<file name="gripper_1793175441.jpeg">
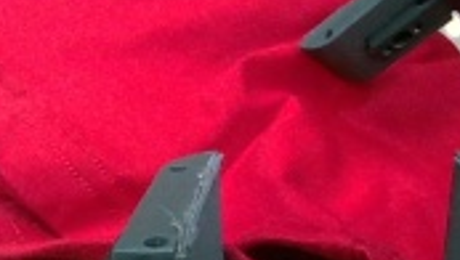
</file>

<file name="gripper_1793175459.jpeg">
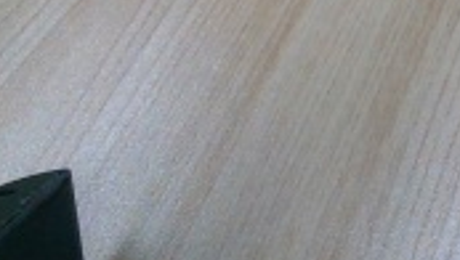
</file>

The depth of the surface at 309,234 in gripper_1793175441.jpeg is 14.8 centimeters.
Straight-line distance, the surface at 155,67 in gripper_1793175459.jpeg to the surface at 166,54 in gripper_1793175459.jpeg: 0.4 centimeters.
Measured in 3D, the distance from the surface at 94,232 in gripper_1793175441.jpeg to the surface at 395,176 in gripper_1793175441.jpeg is 9.2 centimeters.
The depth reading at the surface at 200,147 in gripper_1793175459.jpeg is 11.5 centimeters.
